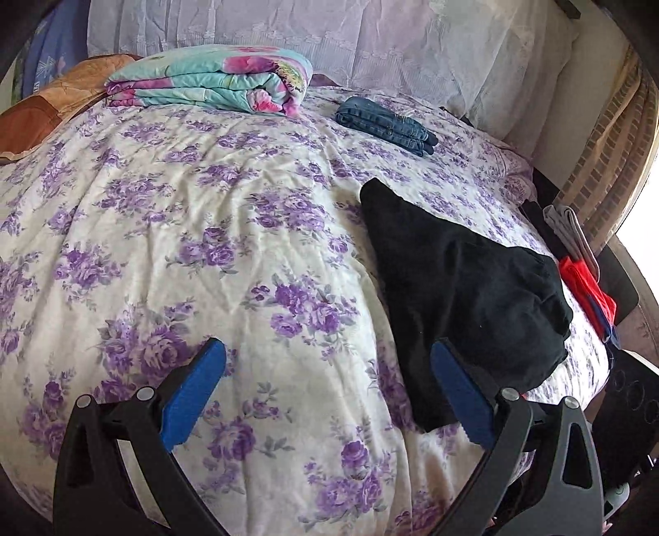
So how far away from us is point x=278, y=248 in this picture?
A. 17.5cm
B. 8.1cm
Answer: A
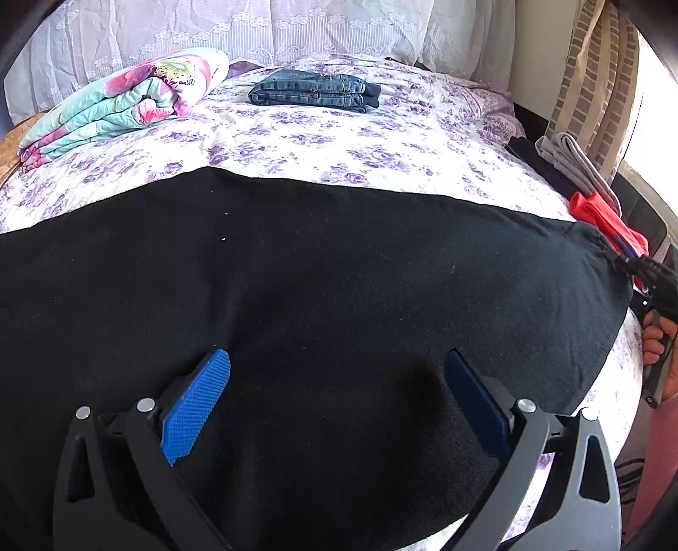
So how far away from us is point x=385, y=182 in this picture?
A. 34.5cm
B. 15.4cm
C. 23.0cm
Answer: C
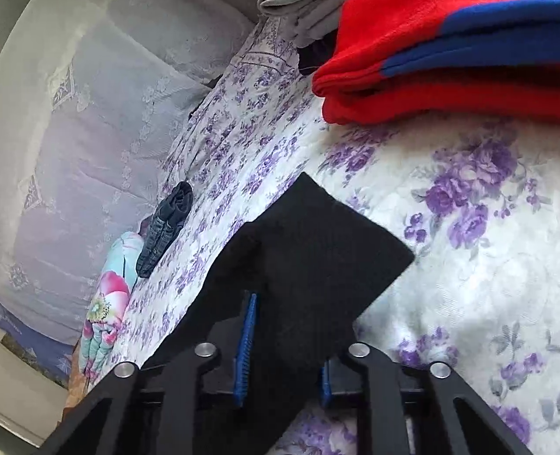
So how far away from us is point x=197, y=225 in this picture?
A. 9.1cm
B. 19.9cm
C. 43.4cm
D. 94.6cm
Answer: C
